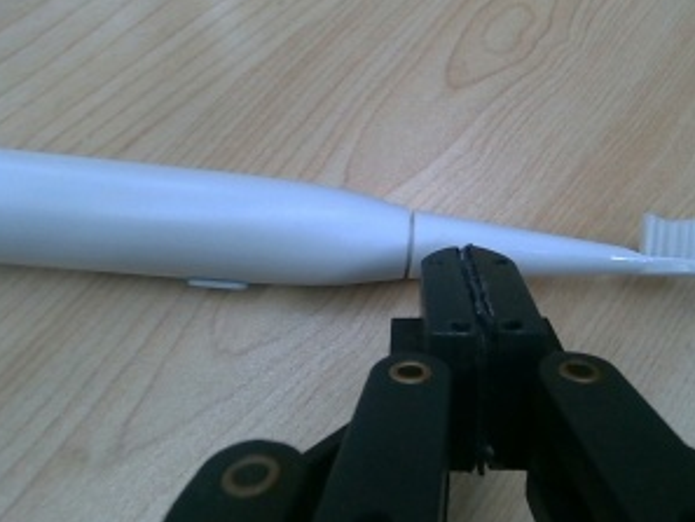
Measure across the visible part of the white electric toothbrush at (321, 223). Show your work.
True size ~ 2.2 cm
Edges: (316, 284), (325, 189)
Size in the image = sqrt((325 - 316)**2 + (284 - 189)**2) = 95 px
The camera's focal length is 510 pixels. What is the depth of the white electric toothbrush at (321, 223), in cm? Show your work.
Distance from the camera = focal length * true size / size in the image = 510 * 2.2 / 95 = 11.8 cm
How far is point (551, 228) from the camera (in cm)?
13.8
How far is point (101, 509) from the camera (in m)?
0.103
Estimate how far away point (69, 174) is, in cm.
10.7
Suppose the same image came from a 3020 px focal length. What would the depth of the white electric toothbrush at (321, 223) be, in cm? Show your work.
Distance from the camera = focal length * true size / size in the image = 3020 * 2.2 / 95 = 69.9 cm
